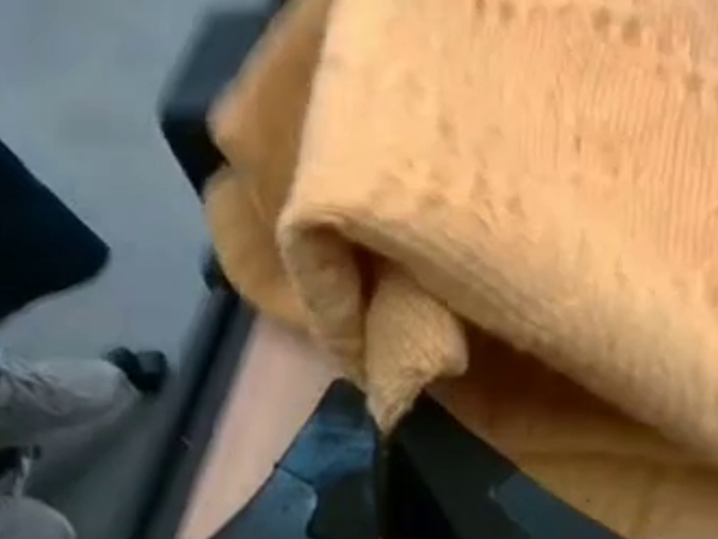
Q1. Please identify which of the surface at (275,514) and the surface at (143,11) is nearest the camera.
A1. surface at (275,514)

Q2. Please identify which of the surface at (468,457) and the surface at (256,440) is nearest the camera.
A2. surface at (468,457)

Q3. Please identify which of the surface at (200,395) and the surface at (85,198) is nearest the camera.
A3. surface at (200,395)

